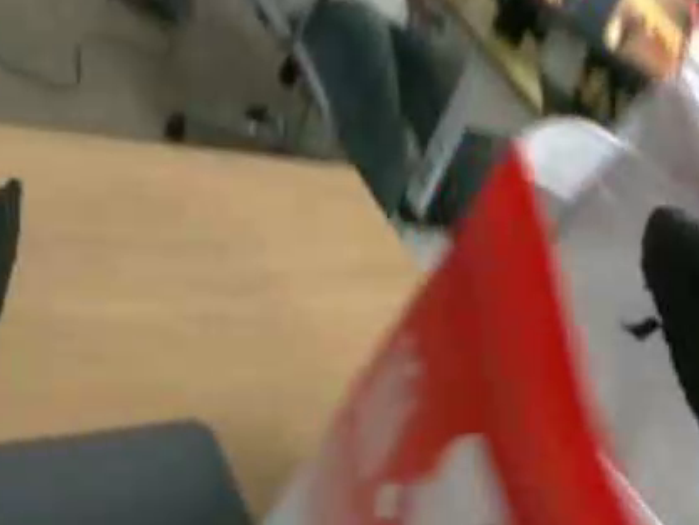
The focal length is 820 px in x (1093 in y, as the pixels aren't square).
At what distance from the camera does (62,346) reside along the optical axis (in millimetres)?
542

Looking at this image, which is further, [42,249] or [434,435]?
[42,249]

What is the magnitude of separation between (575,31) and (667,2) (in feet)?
0.493

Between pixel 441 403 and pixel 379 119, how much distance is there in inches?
64.95

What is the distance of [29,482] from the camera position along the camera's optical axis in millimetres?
459

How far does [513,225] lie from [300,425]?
35.9cm

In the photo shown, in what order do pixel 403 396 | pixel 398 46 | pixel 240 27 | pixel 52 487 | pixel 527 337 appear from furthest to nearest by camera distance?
pixel 240 27 > pixel 398 46 > pixel 52 487 > pixel 403 396 > pixel 527 337

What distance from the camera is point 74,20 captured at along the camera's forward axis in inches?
100.29

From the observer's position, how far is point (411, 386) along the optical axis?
32.3 centimetres

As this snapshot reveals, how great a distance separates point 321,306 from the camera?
28.95 inches

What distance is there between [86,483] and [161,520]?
0.161ft

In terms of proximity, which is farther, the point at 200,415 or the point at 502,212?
the point at 200,415

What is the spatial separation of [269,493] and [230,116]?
2117mm

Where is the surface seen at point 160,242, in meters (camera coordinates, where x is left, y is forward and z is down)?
(0.160, 0.674, -0.013)

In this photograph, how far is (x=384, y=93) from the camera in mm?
1943

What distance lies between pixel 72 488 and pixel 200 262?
0.788ft

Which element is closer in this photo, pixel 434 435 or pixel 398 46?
pixel 434 435

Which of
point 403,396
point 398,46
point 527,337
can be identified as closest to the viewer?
point 527,337

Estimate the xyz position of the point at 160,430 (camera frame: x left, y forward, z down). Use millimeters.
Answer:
(128, 540, 84)

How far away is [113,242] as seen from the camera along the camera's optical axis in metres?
0.642

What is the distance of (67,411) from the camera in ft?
1.673

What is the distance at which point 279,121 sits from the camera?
261.8 cm

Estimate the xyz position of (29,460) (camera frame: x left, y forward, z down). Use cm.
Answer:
(19.0, 46.7, 8.8)
